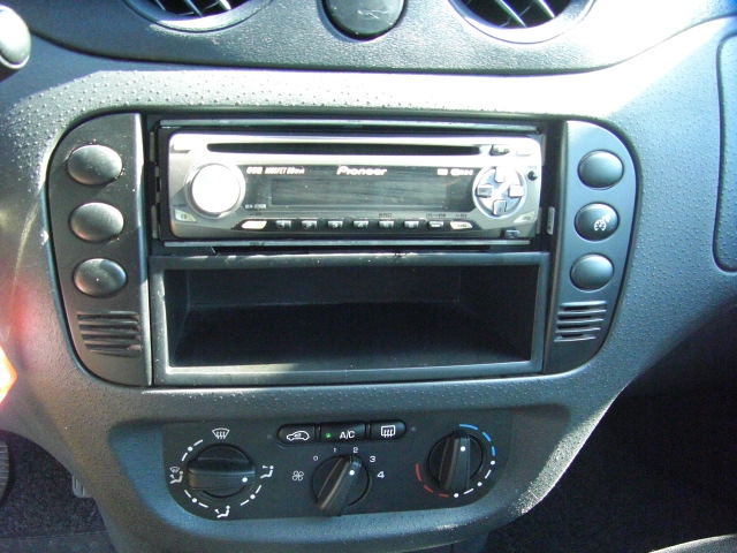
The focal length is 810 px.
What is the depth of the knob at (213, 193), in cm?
35.0
